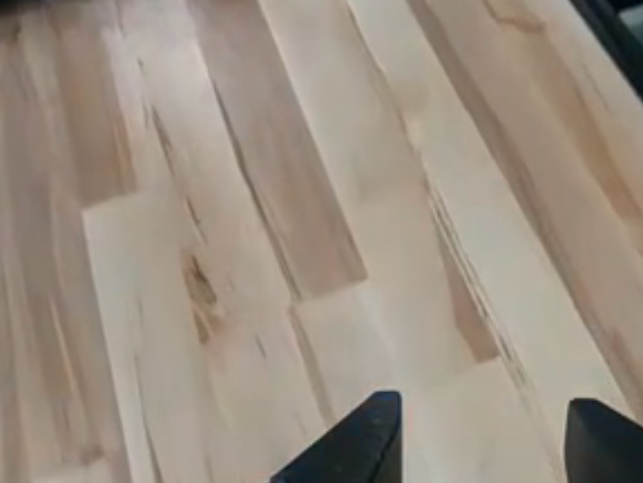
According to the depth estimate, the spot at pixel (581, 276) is 13.7 inches from the camera.
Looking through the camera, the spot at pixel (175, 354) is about 14.3 inches away.
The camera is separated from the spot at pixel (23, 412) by 14.2 inches.
